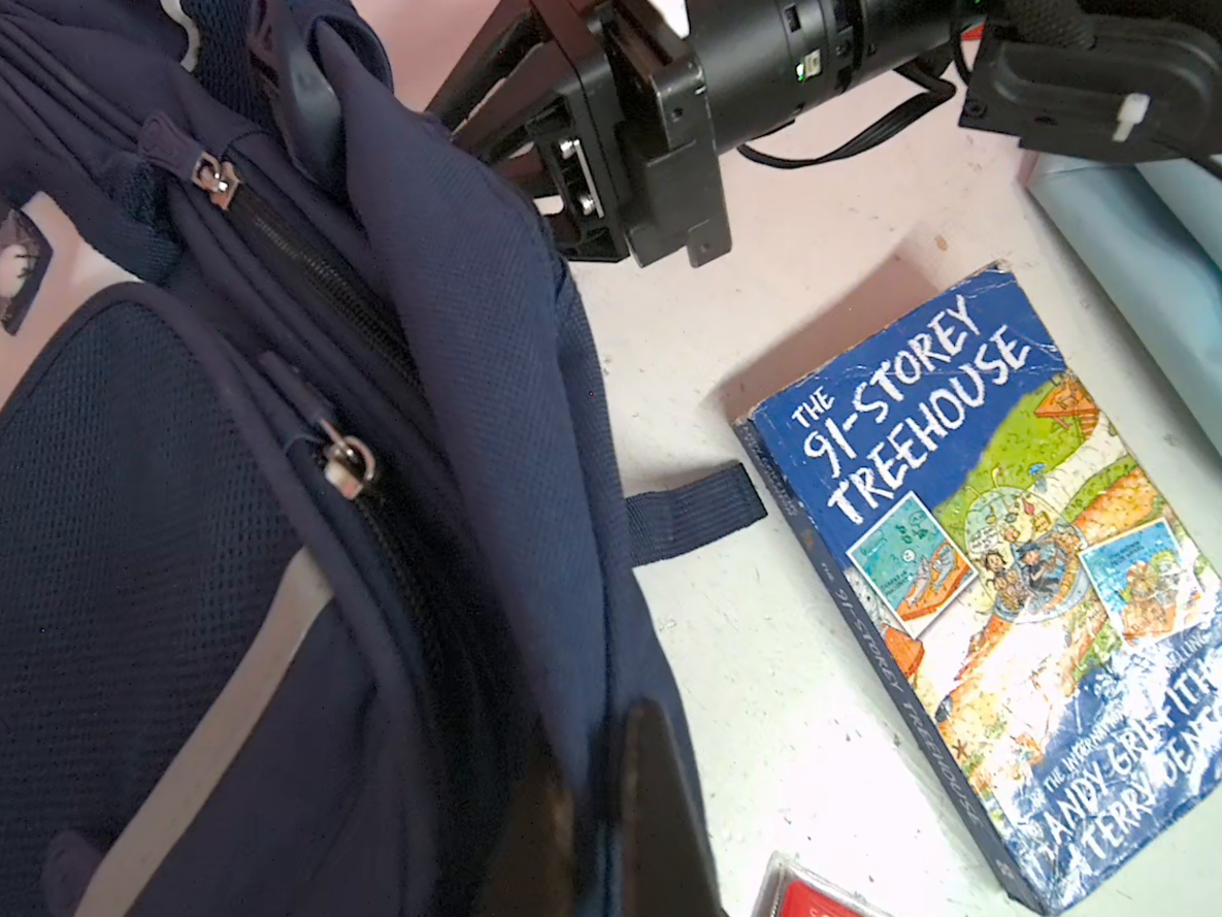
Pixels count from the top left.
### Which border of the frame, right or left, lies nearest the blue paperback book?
Right

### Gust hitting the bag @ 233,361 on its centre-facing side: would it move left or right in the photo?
Left

